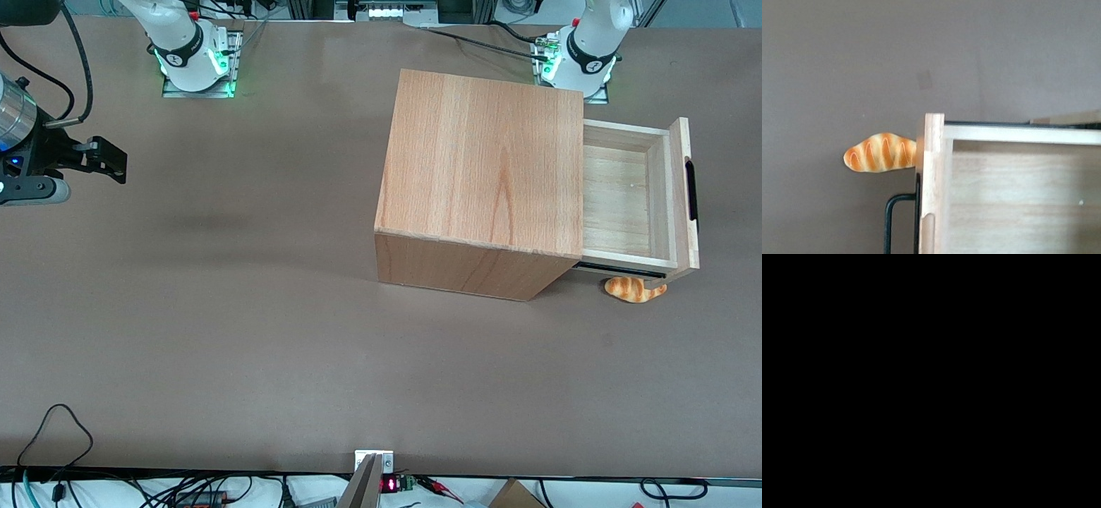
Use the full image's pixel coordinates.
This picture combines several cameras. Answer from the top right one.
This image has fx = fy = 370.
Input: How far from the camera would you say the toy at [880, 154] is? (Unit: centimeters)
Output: 58.3 cm.
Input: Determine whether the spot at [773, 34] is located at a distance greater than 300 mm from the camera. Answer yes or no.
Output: Yes.
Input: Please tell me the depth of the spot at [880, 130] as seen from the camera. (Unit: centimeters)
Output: 62.2 cm.
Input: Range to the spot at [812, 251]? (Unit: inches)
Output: 23.7 in.
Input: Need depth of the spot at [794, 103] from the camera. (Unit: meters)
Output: 0.610 m.
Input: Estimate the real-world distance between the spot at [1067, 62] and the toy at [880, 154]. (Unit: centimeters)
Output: 35.9 cm.
